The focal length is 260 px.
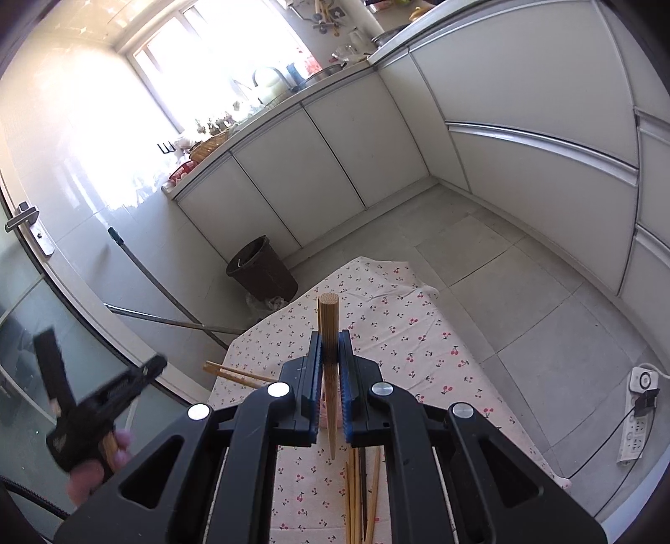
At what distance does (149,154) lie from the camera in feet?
3.467

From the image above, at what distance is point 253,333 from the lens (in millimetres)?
704

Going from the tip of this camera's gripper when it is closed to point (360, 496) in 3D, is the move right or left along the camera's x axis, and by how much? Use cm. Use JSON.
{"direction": "right", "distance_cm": 4.1}

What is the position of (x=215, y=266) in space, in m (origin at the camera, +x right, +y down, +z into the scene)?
(-0.602, -0.054, 1.260)

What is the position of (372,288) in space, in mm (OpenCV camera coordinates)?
(92, 27, 568)

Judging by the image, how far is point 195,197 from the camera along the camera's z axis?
1157 millimetres

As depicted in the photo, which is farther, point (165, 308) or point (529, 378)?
point (165, 308)

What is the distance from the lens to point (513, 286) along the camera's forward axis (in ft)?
2.092

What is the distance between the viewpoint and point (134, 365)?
1.560 feet

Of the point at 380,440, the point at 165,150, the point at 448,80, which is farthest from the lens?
the point at 165,150

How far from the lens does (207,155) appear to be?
1.127 metres

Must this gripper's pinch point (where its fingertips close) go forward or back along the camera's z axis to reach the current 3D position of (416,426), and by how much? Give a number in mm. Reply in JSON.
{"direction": "back", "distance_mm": 73}

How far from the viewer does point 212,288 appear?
1.145m

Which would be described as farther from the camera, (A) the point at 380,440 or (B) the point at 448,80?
(B) the point at 448,80

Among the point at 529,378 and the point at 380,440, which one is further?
the point at 529,378

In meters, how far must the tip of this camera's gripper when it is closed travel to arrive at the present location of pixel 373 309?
0.406

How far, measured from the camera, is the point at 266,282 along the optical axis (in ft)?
3.793

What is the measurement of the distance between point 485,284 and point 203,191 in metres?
1.297

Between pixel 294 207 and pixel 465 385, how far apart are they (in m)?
1.148

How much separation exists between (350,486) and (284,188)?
121.1 cm

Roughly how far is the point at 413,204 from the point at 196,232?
1.173 metres

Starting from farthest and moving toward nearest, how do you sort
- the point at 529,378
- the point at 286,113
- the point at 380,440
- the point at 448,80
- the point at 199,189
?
1. the point at 199,189
2. the point at 286,113
3. the point at 448,80
4. the point at 529,378
5. the point at 380,440

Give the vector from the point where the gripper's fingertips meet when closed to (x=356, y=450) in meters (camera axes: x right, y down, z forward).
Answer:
(0.037, 0.222, 0.189)

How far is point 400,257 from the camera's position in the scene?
1.048 metres

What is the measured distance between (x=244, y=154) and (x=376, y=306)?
0.991 meters

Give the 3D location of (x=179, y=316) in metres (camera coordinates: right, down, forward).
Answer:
(-0.566, 0.148, 0.839)

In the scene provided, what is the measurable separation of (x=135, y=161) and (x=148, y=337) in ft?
2.962
